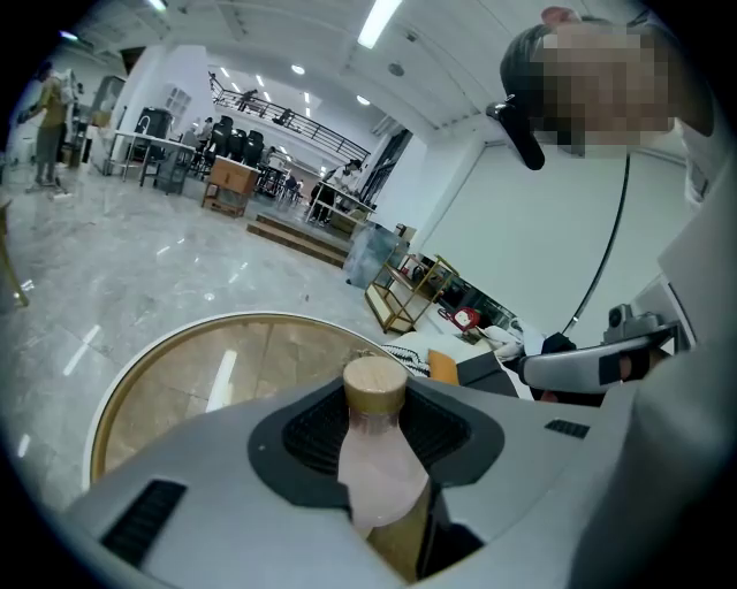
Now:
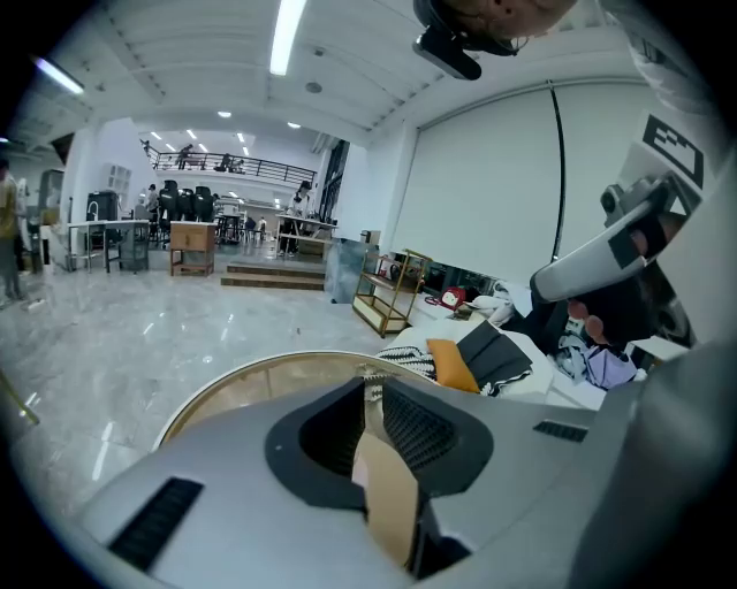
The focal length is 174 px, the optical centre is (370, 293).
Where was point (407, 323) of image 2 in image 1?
[412, 327]
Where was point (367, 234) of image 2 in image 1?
[403, 228]
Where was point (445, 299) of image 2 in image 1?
[457, 317]
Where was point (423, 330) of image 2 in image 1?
[427, 339]
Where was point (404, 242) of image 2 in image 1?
[437, 248]
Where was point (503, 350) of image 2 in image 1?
[499, 385]
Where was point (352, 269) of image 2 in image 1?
[377, 257]
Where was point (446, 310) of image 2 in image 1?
[455, 327]
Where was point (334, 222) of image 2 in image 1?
[373, 206]
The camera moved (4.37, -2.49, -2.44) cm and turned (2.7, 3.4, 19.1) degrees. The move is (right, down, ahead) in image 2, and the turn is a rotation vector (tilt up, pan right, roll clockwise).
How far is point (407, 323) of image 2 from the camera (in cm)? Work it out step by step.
Match in image 1: (412, 327)
Lens distortion: small
Corrected for the turn = (412, 327) rotated by (-2.7, -3.4, -19.1) degrees = (412, 321)
Disparity in x = 412 - 407 = 5 px, too small to triangulate
Depth: about 163.7 cm
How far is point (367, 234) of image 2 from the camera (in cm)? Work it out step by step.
Match in image 1: (403, 228)
Lens distortion: small
Corrected for the turn = (403, 228) rotated by (-2.7, -3.4, -19.1) degrees = (371, 232)
Disparity in x = 371 - 367 = 4 px, too small to triangulate
Depth: about 228.9 cm
